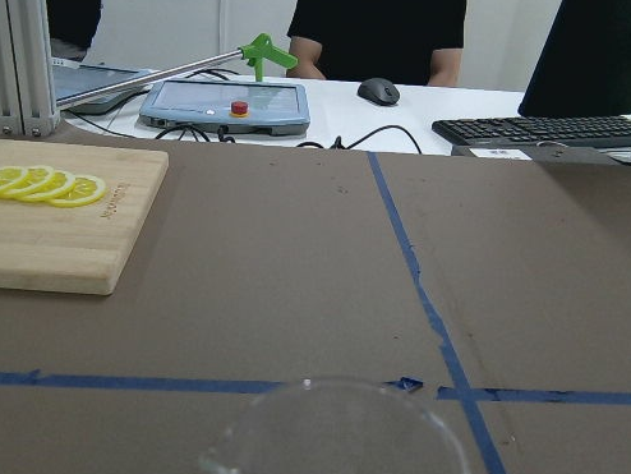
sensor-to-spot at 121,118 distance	102cm
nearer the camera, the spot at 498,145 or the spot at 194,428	The spot at 194,428
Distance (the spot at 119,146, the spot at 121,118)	41cm
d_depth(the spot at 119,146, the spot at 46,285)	23cm
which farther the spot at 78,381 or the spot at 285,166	The spot at 285,166
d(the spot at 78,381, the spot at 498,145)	85cm
